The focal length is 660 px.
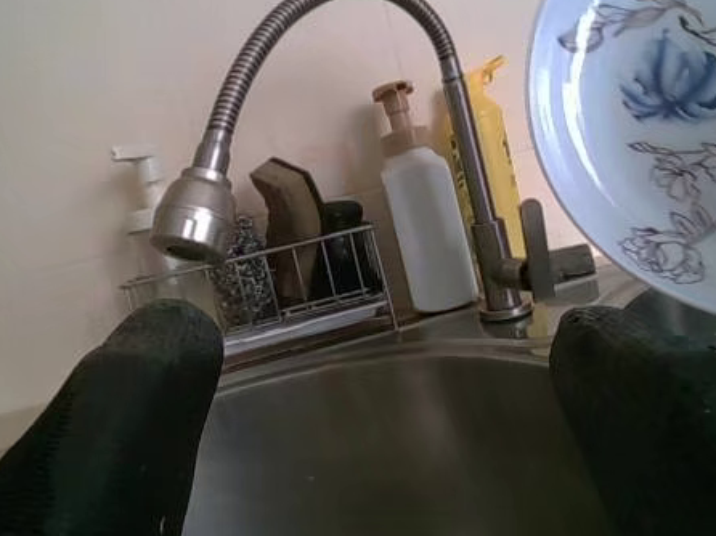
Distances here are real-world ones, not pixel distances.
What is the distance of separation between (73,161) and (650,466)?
1.848ft

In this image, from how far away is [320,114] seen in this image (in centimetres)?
57.3

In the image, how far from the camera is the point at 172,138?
22.09 inches

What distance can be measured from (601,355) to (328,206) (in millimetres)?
465

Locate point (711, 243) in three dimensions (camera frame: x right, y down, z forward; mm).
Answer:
(149, -11, 275)

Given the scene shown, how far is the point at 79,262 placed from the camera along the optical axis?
21.97 inches

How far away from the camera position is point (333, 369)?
481mm

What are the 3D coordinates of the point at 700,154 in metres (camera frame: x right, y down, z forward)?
(0.150, -0.050, 0.286)

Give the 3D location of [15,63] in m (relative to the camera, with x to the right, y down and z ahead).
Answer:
(-0.290, -0.173, 0.544)

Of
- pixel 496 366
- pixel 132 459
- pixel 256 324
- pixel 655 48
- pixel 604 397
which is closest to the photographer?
pixel 132 459

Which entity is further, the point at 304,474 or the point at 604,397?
the point at 304,474

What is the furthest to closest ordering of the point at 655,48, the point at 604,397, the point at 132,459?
the point at 655,48 → the point at 604,397 → the point at 132,459

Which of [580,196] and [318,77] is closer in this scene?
[580,196]

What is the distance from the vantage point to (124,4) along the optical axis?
55.2cm

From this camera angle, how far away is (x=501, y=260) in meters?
0.48

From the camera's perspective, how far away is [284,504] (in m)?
0.47

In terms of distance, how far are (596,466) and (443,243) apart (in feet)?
1.45

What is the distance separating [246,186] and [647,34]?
35.8cm

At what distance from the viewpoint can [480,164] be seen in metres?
0.47

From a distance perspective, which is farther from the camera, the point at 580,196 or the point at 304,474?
the point at 304,474

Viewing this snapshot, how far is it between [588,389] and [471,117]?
39.9 centimetres

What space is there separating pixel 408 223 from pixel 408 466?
0.615ft

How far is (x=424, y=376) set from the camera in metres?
0.46
